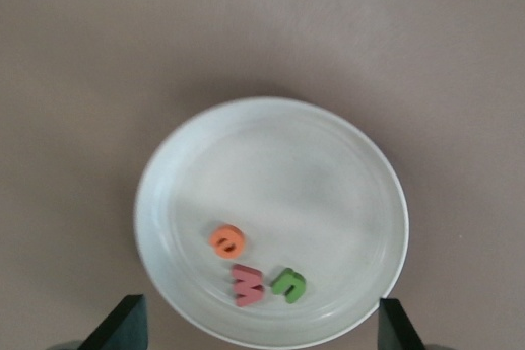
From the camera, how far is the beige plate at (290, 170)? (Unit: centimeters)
That's 29 cm.
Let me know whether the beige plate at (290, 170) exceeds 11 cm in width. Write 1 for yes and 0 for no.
1
